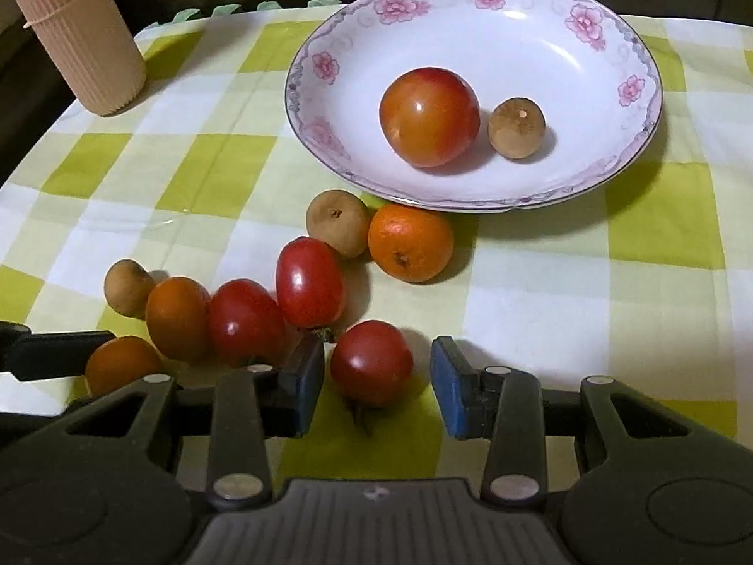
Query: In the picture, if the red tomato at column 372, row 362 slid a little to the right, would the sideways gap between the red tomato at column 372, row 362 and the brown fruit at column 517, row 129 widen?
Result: no
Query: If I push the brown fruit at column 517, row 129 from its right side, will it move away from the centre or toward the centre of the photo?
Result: toward the centre
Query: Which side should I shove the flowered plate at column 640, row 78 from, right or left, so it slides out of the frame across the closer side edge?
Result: left
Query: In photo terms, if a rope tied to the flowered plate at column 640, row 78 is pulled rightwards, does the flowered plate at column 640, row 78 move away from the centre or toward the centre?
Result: away from the centre
